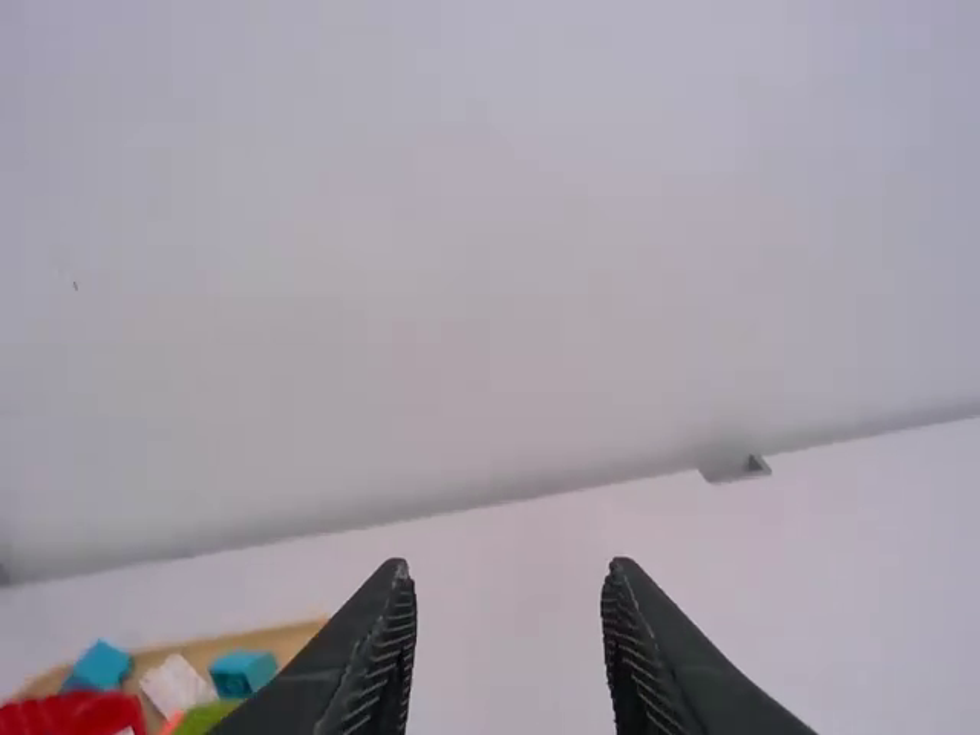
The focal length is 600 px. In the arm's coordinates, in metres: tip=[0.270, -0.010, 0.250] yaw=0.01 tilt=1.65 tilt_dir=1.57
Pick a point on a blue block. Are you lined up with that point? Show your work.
Blue block: at (239, 672)
Spot straight below the gripper: below the picture
Offset right in the picture ~ -0.226 m
Offset up in the picture ~ 0.238 m
Picture right, in the arm's axes = (cos(yaw), sin(yaw)) = (cos(0.01), sin(0.01)) = (1.000, 0.010)
Picture up, in the arm's axes = (-sin(yaw), cos(yaw)) = (-0.010, 1.000)
Move = offset right * picture right + offset up * picture up = -0.226 * (1.000, 0.010) + 0.238 * (-0.010, 1.000) = (-0.228, 0.236) m
Target = tip + move = (0.270, -0.010) + (-0.228, 0.236) = (0.042, 0.226) m
Length of the move = sqrt((-0.228)**2 + 0.236**2) = 0.328 m
Lined up (within 0.02 m)? 0.328 >= 0.02, so no
